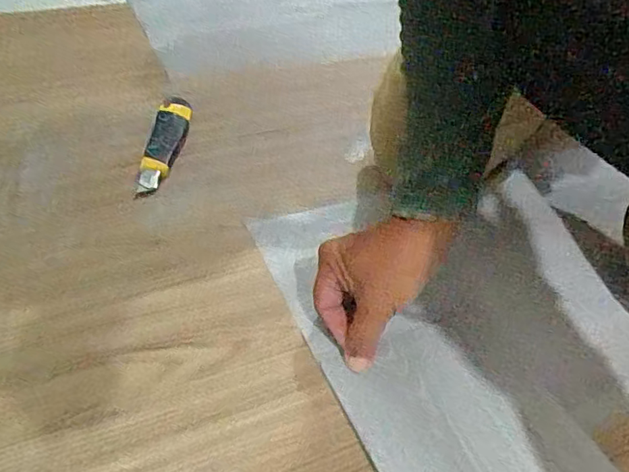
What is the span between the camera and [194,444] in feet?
1.21

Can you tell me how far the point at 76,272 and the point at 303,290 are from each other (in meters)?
0.19

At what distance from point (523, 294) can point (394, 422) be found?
0.613 ft

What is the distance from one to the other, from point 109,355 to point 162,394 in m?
0.06

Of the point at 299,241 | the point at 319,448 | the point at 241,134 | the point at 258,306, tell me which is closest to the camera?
the point at 319,448

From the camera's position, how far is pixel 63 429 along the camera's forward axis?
371mm

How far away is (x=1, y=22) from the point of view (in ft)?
2.49

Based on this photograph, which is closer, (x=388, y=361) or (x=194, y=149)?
(x=388, y=361)

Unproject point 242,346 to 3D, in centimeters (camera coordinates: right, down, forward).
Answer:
(-5.7, 8.8, 43.0)

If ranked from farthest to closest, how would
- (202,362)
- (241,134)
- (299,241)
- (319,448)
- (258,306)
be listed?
(241,134) → (299,241) → (258,306) → (202,362) → (319,448)

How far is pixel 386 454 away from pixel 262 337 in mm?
132

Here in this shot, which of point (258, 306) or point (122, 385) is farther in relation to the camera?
point (258, 306)

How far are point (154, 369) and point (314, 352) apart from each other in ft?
0.40

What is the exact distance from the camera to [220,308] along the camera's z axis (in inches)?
17.92

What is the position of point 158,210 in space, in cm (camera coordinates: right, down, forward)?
(-15.3, -2.5, 53.2)

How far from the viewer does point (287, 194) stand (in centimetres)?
57.2

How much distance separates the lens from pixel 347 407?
15.47 inches

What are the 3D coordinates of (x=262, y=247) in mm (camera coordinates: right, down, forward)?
(-49, 10, 510)

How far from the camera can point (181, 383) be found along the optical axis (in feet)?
1.32

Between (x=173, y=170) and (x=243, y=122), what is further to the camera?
(x=243, y=122)

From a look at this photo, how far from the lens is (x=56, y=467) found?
35.5cm

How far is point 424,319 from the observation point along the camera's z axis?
1.492 feet

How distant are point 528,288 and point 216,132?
0.39 metres
